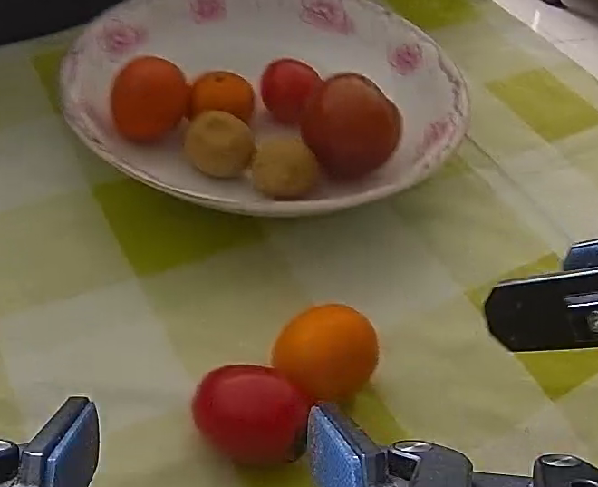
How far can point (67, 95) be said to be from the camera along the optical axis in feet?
0.87

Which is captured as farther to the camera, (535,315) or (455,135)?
(455,135)

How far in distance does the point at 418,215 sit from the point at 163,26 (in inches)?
6.42

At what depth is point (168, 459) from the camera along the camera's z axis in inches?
7.72

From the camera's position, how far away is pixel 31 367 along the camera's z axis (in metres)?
0.21

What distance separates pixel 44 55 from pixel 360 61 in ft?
0.56

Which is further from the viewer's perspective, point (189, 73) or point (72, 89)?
point (189, 73)

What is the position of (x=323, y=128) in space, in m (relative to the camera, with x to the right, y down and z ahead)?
(0.010, -0.045, 0.265)

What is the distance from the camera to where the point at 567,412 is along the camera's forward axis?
22.6cm

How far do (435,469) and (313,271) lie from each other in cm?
16.0

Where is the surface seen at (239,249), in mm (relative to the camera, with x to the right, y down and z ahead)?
(-23, 2, 261)

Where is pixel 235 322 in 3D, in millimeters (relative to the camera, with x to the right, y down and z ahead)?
(-22, 28, 237)

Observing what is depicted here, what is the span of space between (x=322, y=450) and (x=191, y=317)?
4.46 inches

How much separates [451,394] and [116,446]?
0.11 m

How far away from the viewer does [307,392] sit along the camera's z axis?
204 mm

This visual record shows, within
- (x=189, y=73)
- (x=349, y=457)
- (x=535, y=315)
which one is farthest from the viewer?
(x=189, y=73)

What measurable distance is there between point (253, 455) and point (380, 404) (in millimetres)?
53

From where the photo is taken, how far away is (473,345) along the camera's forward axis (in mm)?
244

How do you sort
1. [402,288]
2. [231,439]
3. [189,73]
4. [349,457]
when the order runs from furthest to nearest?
[189,73], [402,288], [231,439], [349,457]

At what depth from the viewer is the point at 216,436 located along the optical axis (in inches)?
7.45

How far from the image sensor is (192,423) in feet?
0.68

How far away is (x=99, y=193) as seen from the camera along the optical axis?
0.27 m

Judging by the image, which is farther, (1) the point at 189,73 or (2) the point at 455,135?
(1) the point at 189,73
